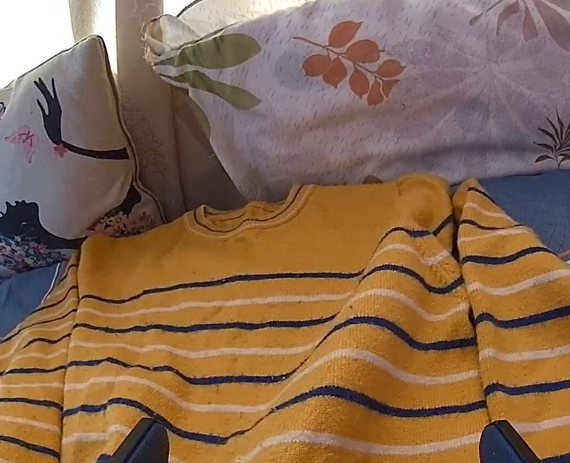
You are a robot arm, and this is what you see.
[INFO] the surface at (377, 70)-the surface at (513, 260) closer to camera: the surface at (513, 260)
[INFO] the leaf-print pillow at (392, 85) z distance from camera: 0.306 meters
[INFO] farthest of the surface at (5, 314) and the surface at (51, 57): the surface at (5, 314)
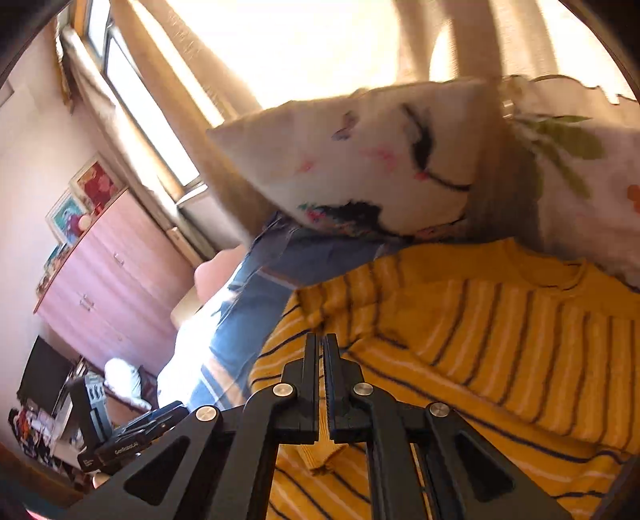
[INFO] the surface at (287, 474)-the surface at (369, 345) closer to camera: the surface at (287, 474)
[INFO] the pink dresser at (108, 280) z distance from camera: 1.210 meters
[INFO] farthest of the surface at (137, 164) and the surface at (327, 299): the surface at (137, 164)
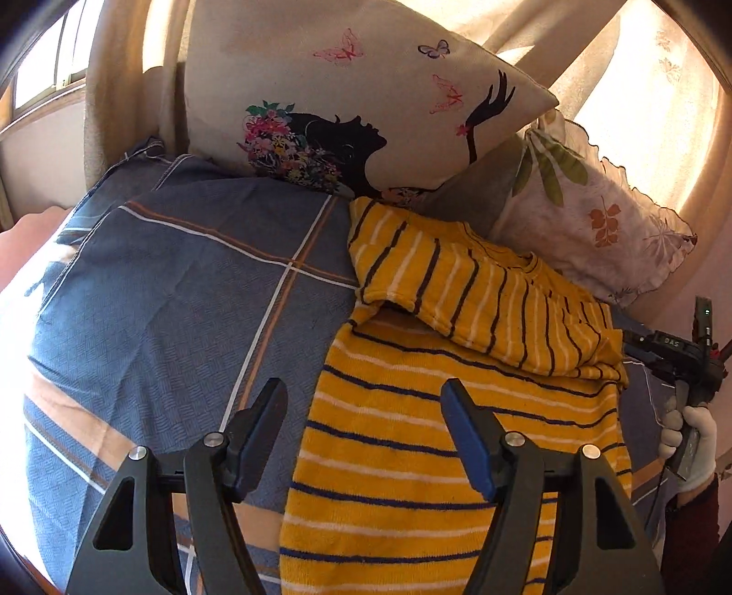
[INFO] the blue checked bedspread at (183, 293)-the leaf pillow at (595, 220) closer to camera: the blue checked bedspread
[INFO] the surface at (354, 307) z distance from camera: 0.242 meters
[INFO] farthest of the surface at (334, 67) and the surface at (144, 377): the surface at (334, 67)
